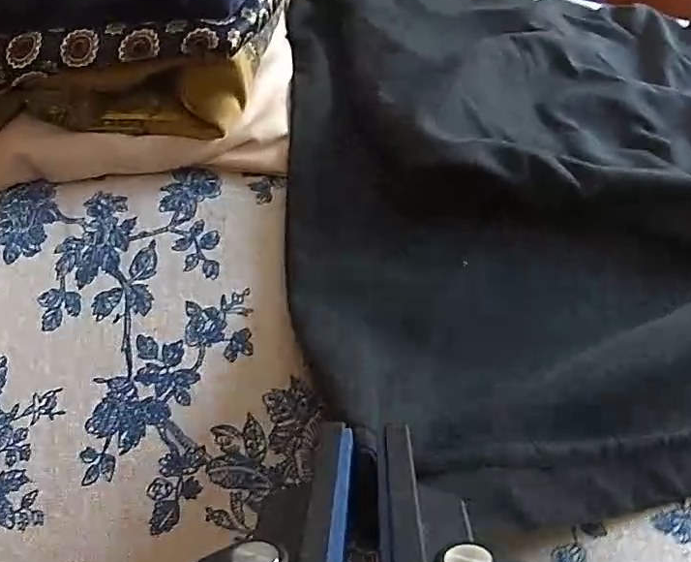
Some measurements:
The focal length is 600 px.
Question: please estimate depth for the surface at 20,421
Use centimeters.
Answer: Depth: 14.7 cm.

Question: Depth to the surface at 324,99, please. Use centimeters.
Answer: Around 25.4 cm.

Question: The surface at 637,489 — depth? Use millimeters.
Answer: Around 144 mm.

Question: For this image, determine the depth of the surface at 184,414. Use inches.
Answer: Its depth is about 6.1 in.

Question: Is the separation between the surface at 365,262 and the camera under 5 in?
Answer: no

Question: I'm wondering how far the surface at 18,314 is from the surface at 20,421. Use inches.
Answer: Just about 1.6 in.

